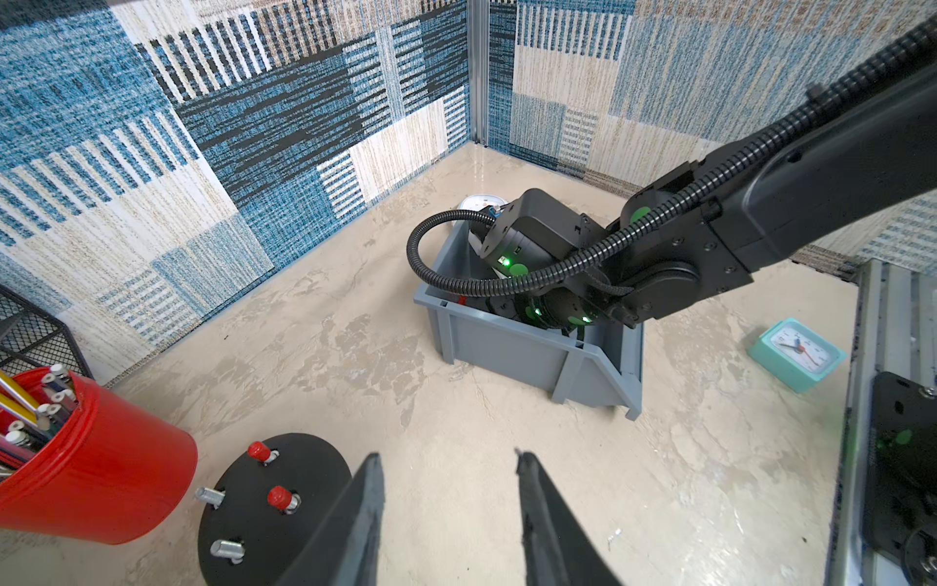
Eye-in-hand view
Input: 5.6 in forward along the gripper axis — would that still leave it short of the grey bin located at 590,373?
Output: yes
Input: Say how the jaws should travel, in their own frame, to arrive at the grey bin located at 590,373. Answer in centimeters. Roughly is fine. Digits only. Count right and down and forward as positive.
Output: [+13, +13, +19]
